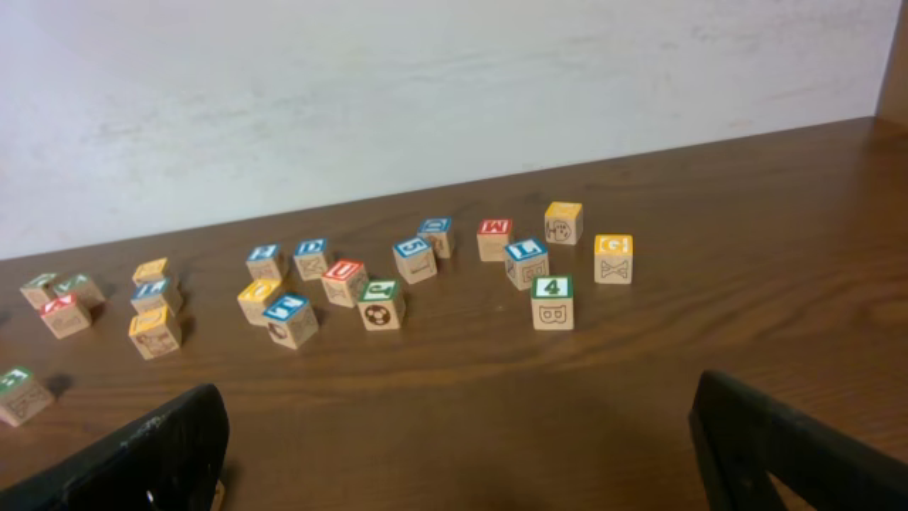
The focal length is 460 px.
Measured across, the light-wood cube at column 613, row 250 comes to 1 inch.
